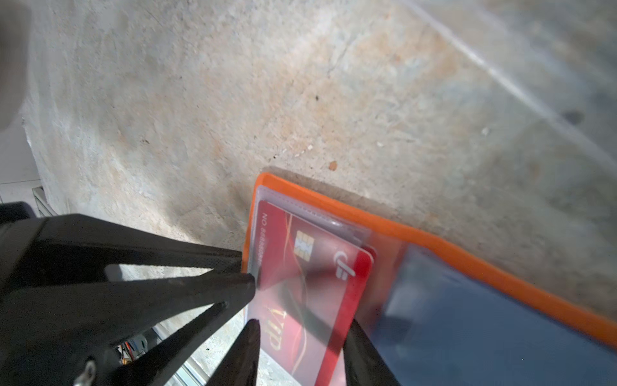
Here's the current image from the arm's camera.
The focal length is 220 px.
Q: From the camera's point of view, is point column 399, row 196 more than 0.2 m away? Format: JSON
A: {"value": false}
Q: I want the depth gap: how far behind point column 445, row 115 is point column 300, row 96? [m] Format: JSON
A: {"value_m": 0.022}
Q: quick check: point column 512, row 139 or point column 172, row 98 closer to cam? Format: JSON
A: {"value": "point column 512, row 139"}
